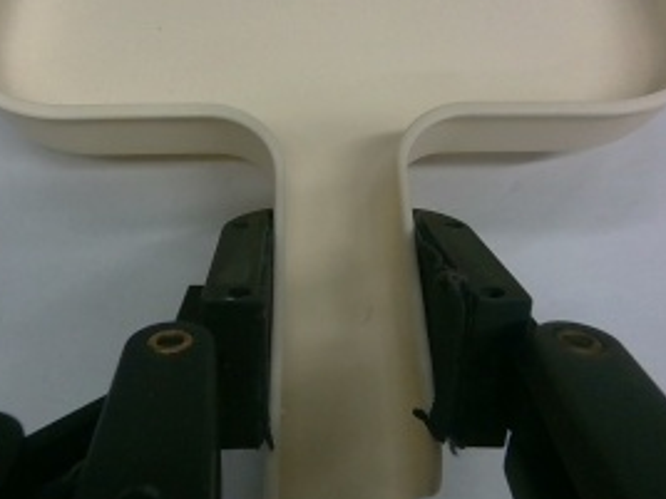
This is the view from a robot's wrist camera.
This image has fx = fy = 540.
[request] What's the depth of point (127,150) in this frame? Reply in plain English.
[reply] I'd say 10.9 cm.
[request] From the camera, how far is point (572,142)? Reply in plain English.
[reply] That's 11.5 cm.
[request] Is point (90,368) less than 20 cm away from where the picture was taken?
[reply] Yes.
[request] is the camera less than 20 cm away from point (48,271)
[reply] Yes.
